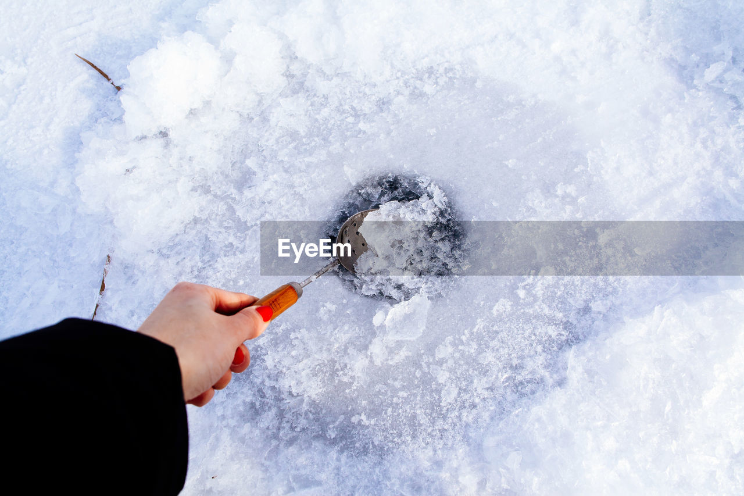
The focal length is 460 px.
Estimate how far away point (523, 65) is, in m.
0.66
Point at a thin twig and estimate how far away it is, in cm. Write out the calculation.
Location: (102, 285)
Endpoints: (93, 320), (109, 254)
Size in the image = sqrt((109 - 93)^2 + (320 - 254)^2) = 68 px
True size ≈ 8.9 cm
Distance from the camera = focal length * true size / size in the image = 460 * 8.9 / 68 = 60.2 cm
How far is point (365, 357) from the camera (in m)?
0.59
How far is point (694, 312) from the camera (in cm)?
56.1
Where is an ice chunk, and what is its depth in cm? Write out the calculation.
Location: (408, 318)
Endpoints: (388, 338), (428, 299)
Size in the image = sqrt((428 - 388)^2 + (338 - 299)^2) = 56 px
True size ≈ 7.1 cm
Distance from the camera = focal length * true size / size in the image = 460 * 7.1 / 56 = 58.3 cm
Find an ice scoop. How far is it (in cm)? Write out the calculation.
Location: (343, 259)
Endpoints: (271, 308), (376, 209)
Size in the image = sqrt((376 - 271)^2 + (308 - 209)^2) = 144 px
True size ≈ 19.0 cm
Distance from the camera = focal length * true size / size in the image = 460 * 19.0 / 144 = 60.7 cm
